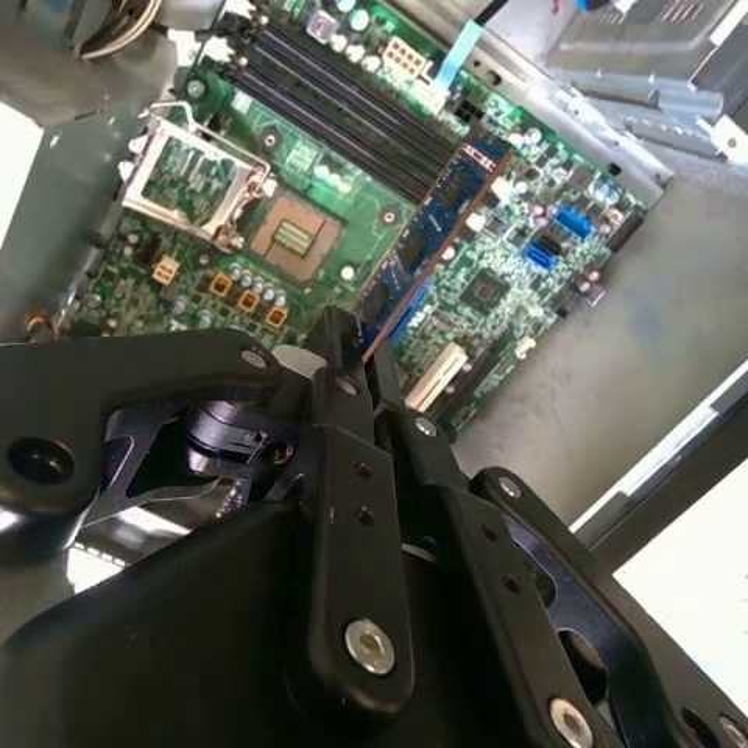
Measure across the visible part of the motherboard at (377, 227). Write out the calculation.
True size ≈ 25.0 cm
Endpoints: (143, 136), (572, 304)
Size in pixels = √((572 - 143)² + (304 - 136)²) = 461 px
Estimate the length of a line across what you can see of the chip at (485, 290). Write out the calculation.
True size ≈ 2.2 cm
Endpoints: (473, 309), (495, 277)
Size in pixels = √((495 - 473)² + (309 - 277)²) = 39 px
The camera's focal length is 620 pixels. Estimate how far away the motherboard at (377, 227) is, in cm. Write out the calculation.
Distance = focal length × true size / size in pixels = 620 × 25.0 / 461 = 33.6 cm
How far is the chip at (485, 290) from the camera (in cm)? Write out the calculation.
Distance = focal length × true size / size in pixels = 620 × 2.2 / 39 = 35.0 cm
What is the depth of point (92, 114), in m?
0.22
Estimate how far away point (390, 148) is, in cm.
31.6
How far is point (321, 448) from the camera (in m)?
0.09
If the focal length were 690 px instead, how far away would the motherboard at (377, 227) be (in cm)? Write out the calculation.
Distance = focal length × true size / size in pixels = 690 × 25.0 / 461 = 37.4 cm
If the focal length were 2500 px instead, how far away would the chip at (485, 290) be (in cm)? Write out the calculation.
Distance = focal length × true size / size in pixels = 2500 × 2.2 / 39 = 141.0 cm
